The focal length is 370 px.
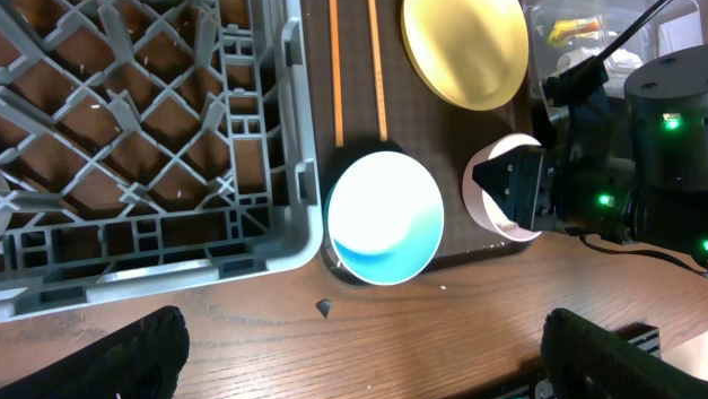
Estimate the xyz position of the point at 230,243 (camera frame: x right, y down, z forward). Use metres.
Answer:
(-0.101, 0.036, 0.302)

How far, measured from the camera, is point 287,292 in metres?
0.339

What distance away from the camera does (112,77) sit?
0.278 m

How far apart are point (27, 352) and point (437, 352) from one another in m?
0.363

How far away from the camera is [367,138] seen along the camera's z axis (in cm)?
37.5

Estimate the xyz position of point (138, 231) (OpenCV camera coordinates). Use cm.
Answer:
(-16.2, 2.4, 27.7)

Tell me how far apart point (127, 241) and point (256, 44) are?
186mm

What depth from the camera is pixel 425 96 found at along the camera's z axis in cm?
40.7

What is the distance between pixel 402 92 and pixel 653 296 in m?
0.571

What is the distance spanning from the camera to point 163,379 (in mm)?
93

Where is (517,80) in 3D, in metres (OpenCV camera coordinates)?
(0.203, -0.147, 0.449)

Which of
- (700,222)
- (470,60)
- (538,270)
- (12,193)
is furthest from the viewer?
(538,270)

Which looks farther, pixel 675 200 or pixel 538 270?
pixel 538 270

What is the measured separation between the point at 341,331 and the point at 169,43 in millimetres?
297

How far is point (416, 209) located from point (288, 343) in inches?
7.02

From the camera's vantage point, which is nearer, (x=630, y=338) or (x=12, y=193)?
(x=12, y=193)

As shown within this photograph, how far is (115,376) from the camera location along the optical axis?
0.075 m

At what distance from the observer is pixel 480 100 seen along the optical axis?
1.426 ft

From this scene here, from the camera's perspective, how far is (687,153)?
0.191m

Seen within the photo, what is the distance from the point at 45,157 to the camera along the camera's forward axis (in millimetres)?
261

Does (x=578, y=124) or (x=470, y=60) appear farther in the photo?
(x=470, y=60)

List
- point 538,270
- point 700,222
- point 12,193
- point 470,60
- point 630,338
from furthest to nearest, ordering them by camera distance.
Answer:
1. point 630,338
2. point 538,270
3. point 470,60
4. point 700,222
5. point 12,193

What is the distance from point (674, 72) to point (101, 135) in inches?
14.82
